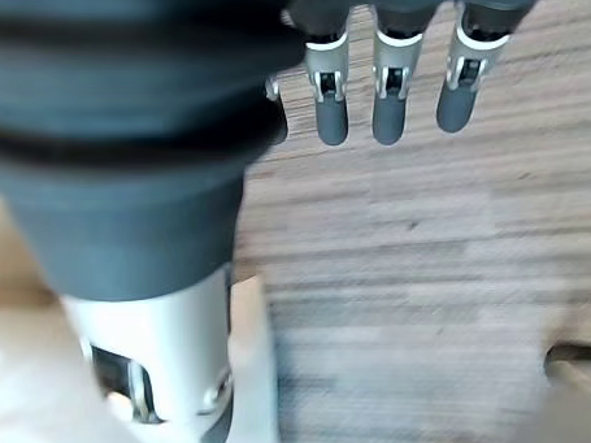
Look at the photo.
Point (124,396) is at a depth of 7.5 centimeters.
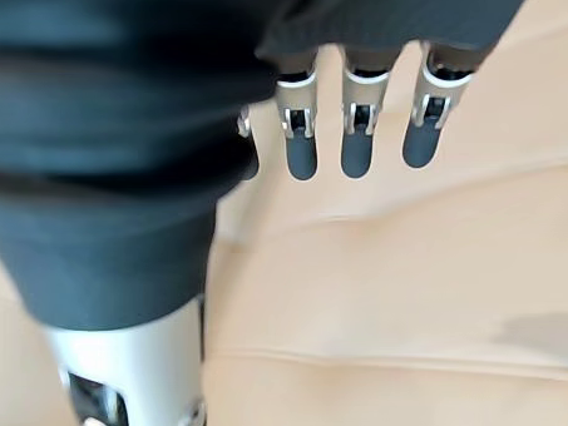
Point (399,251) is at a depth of 42.2 centimeters.
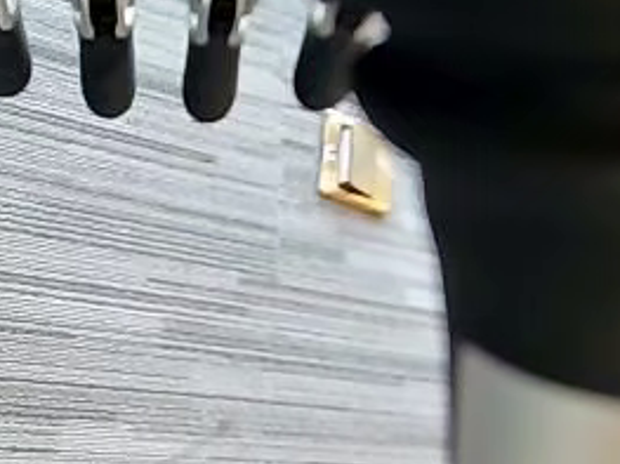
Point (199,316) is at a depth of 75.2 centimeters.
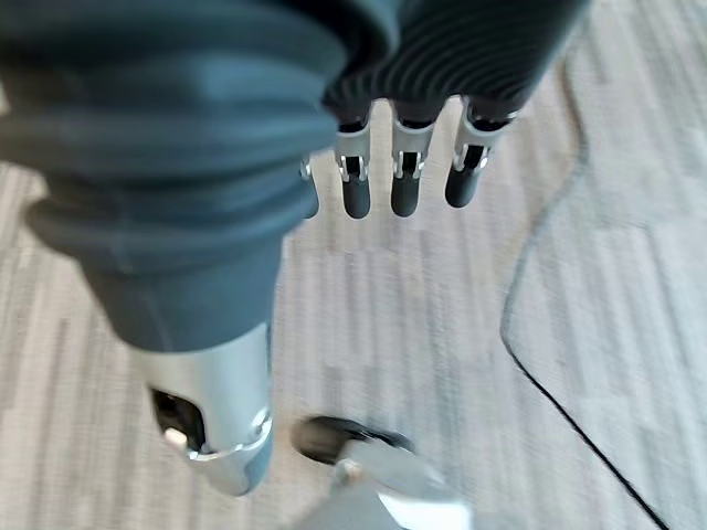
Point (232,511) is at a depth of 56.2 centimeters.
